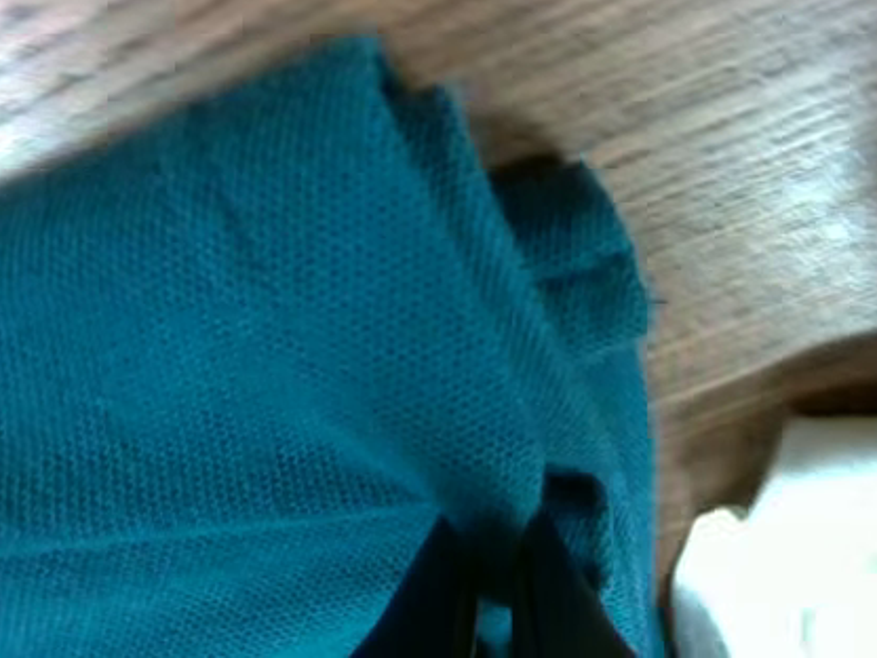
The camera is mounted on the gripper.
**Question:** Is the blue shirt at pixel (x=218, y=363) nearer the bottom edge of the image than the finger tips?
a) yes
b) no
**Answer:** b

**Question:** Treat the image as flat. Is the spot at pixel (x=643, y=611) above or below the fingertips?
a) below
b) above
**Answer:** a

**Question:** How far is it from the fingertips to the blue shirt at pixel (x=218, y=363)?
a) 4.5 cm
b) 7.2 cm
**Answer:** a

